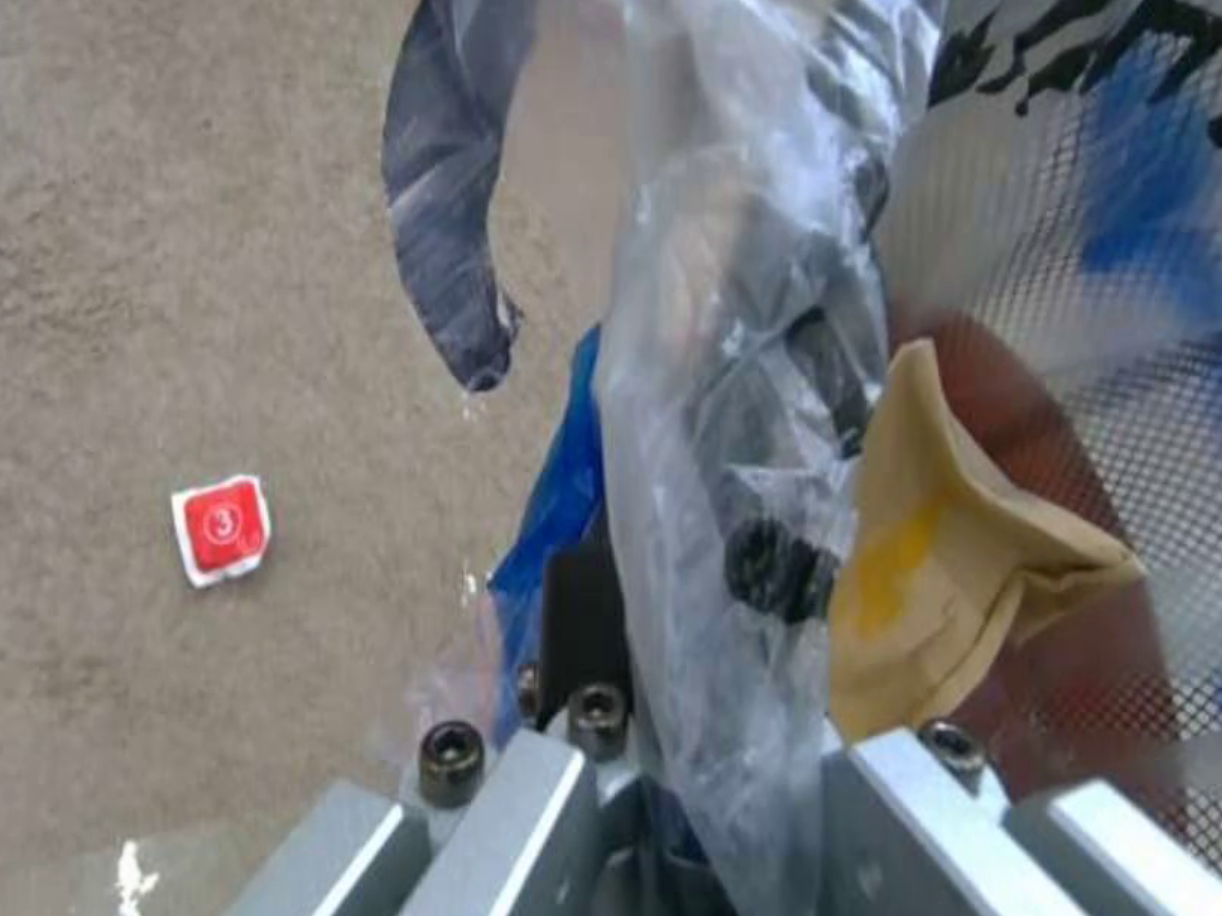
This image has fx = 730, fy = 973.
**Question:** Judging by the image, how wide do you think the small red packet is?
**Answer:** 0.050 metres

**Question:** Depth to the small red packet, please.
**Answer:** 0.407 metres

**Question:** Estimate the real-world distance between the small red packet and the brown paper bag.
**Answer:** 0.370 metres

